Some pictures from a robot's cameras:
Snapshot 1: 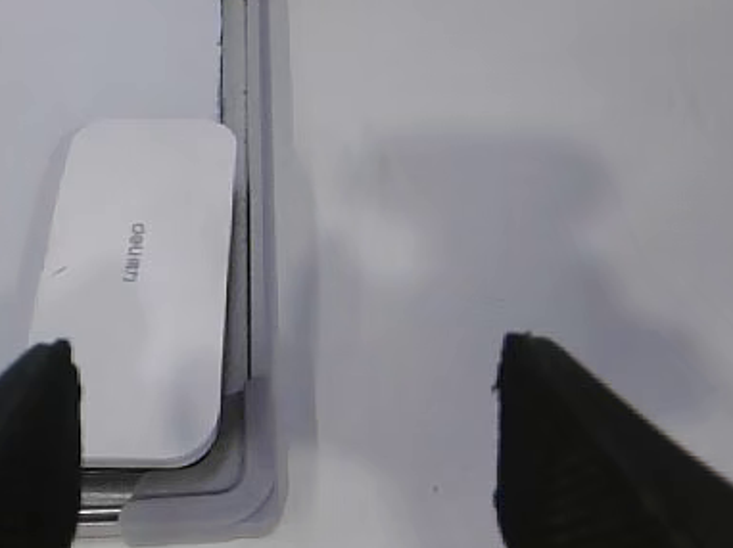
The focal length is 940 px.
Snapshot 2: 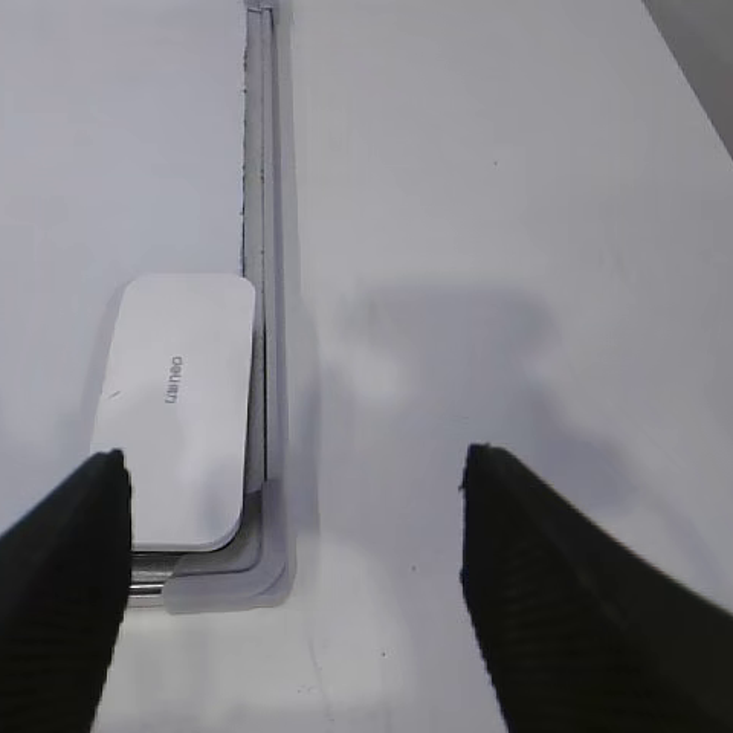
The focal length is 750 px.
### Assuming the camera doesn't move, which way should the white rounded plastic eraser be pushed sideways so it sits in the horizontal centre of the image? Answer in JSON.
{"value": "right"}

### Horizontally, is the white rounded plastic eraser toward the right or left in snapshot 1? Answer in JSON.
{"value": "left"}

